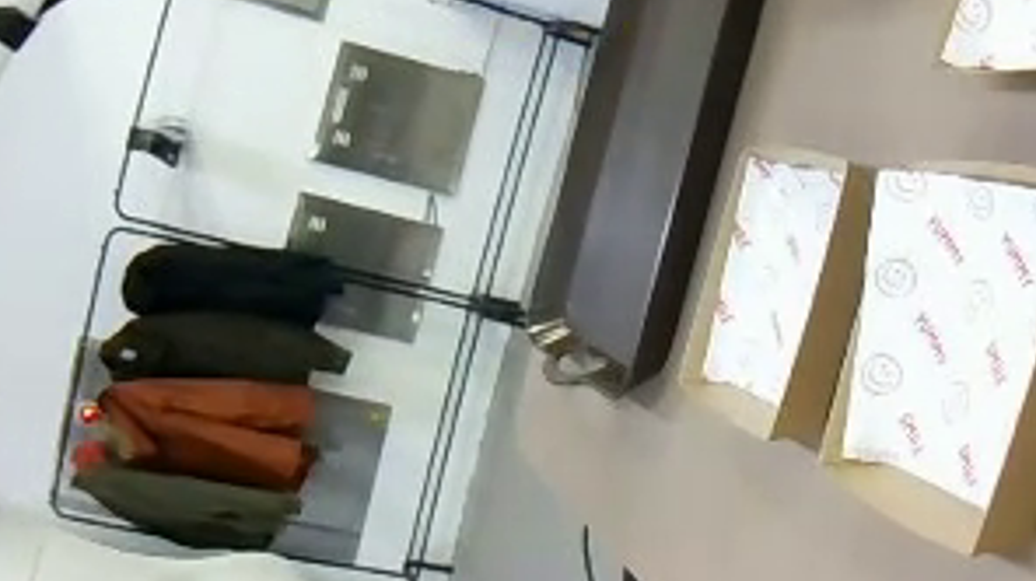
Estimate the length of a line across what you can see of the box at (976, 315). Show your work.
Real size ~ 15.4 cm
Endpoints: (930, 537), (1007, 167)
Size in the image = sqrt((1007 - 930)**2 + (537 - 167)**2) = 378 px
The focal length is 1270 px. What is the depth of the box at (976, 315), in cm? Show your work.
Distance from the camera = focal length * real size / size in the image = 1270 * 15.4 / 378 = 51.7 cm
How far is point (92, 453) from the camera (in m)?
3.626
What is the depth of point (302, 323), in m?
3.931
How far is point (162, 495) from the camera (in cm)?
373.4
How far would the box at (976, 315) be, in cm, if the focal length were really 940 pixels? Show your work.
Distance from the camera = focal length * real size / size in the image = 940 * 15.4 / 378 = 38.3 cm
